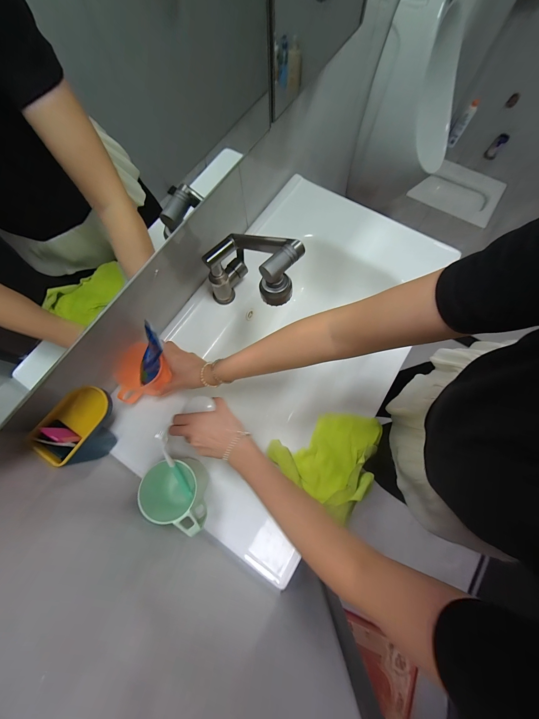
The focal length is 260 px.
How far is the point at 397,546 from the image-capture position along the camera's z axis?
108.2cm

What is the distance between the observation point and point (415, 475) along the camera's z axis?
414 mm

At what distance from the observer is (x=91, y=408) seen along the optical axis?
0.397 metres

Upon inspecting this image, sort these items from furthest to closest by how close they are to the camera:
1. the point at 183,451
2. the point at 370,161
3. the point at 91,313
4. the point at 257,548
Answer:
the point at 370,161 > the point at 91,313 > the point at 183,451 > the point at 257,548

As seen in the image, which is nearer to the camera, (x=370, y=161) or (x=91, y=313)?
(x=91, y=313)

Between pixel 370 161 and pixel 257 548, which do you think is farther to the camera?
pixel 370 161

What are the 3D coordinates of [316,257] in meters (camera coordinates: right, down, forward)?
(0.121, -0.264, 0.660)

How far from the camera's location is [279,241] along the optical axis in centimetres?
36.6

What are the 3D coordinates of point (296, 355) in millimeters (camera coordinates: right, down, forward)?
(38, -5, 358)

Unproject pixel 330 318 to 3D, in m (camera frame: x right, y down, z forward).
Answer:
(0.075, -0.051, 0.318)

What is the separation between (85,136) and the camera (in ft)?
1.167

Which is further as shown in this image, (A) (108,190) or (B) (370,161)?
(B) (370,161)

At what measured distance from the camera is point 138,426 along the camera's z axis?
0.512 m

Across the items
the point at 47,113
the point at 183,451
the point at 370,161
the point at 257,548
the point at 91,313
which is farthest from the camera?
the point at 370,161

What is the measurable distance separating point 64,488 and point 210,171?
31.60 inches

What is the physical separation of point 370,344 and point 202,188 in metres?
0.686

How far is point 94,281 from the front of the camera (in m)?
0.601

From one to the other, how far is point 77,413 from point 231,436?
24.4cm

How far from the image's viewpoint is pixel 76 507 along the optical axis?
34.7cm

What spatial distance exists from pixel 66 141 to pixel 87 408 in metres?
0.374

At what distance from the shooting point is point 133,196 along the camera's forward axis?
24.90 inches

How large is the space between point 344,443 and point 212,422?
0.250m

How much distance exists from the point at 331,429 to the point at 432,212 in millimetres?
2256
